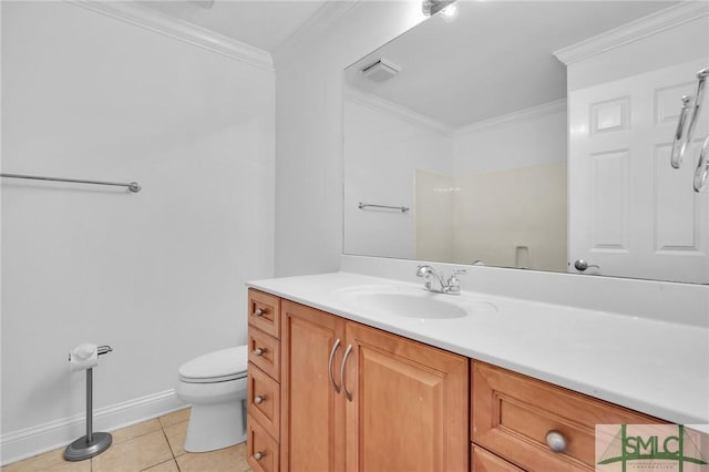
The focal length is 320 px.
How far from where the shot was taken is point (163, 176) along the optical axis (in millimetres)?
1932

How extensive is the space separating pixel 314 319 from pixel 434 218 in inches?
28.3

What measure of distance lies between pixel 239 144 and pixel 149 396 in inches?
65.3

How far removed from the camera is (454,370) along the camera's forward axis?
643 millimetres

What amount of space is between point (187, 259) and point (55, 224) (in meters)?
0.64

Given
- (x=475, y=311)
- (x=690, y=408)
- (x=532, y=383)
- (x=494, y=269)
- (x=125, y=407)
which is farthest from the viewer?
(x=125, y=407)

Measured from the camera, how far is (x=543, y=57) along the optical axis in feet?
3.48

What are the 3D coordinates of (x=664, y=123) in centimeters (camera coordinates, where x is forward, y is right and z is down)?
(81, 79, -29)

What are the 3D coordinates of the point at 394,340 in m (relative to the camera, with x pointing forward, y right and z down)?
(0.77, 0.10, 0.25)

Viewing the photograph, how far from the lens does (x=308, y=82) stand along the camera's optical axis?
2062 mm

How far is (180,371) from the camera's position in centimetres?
156

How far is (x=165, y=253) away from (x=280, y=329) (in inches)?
46.1

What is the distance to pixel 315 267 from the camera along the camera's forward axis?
1.99 meters

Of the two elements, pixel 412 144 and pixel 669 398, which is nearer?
pixel 669 398

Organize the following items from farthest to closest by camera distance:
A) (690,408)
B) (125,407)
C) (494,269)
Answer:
(125,407) → (494,269) → (690,408)

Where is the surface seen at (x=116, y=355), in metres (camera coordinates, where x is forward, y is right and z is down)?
(1.78, -1.32, 0.66)

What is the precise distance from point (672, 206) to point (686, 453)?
2.11 feet

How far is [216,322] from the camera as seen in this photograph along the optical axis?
2113mm

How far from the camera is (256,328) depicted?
1346 mm

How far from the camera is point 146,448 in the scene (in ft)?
5.24

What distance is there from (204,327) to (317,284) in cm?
112

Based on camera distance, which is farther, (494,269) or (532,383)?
(494,269)
